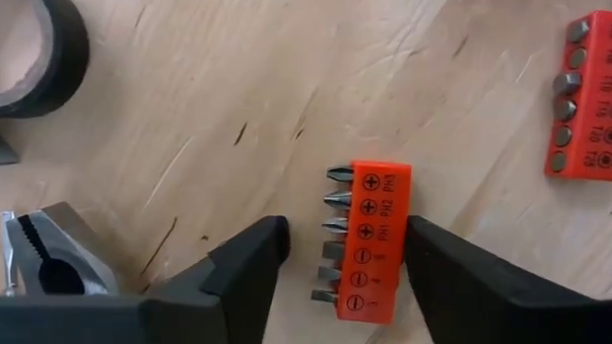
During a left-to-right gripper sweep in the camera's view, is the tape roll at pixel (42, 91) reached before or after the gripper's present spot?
before
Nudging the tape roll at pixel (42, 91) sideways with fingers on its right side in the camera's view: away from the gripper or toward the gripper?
away from the gripper
